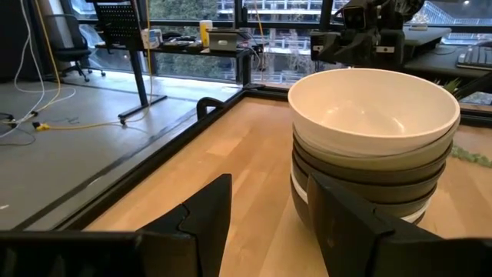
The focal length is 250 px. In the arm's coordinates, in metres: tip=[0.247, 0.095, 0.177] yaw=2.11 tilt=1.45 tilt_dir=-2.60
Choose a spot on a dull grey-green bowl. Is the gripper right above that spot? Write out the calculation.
Dull grey-green bowl: pixel (405, 161)
Going straight down, the gripper lands: below the image
Offset right in the image ≈ 0.119 m
Offset up in the image ≈ 0.085 m
Image right, in the arm's axes = (cos(yaw), sin(yaw)) = (cos(2.11), sin(2.11)) = (-0.513, 0.858)
Image up, in the arm's axes = (-sin(yaw), cos(yaw)) = (-0.858, -0.513)
Move = offset right * image right + offset up * image up = 0.119 * (-0.513, 0.858) + 0.085 * (-0.858, -0.513) = (-0.134, 0.058) m
Target = tip + move = (0.247, 0.095) + (-0.134, 0.058) = (0.113, 0.153) m
Length of the move = sqrt((-0.134)^2 + 0.058^2) = 0.146 m
Lined up (within 0.02 m)? 0.146 >= 0.02, so no
